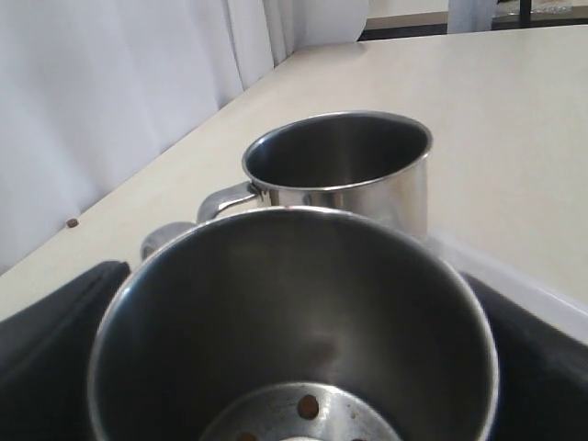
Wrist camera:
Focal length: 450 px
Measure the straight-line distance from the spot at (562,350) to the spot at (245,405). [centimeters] 8.6 centimeters
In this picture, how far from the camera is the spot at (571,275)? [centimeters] 22.3 centimeters
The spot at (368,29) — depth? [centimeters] 97.9 centimeters
